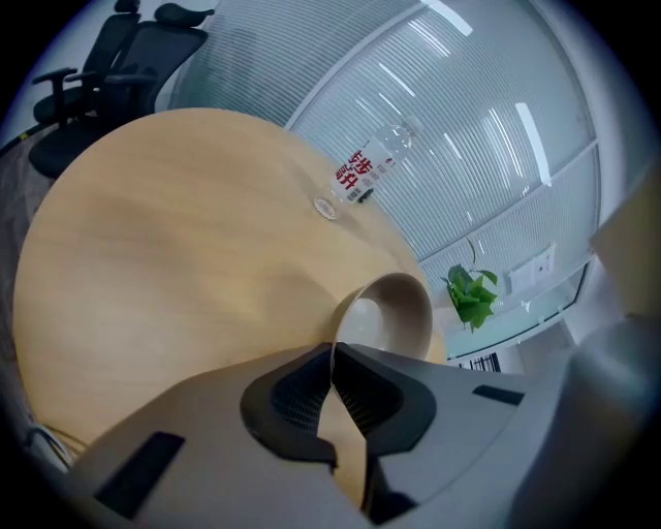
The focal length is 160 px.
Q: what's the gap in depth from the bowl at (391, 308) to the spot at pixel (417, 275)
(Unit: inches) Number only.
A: 16.6
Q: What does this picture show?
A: A gripper holds the rim of a bowl at a round table with a clear bottle on it, near office chairs, a green plant and a glass wall.
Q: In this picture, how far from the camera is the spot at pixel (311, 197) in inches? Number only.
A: 11.7
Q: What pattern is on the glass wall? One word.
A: Stripes
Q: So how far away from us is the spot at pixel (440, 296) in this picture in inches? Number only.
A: 13.2
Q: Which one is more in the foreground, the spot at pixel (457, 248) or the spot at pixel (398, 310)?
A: spot at pixel (398, 310)
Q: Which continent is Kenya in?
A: Kenya is in Africa.
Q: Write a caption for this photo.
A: A gripper grasps a bowl beside a bottle on a round wooden table.
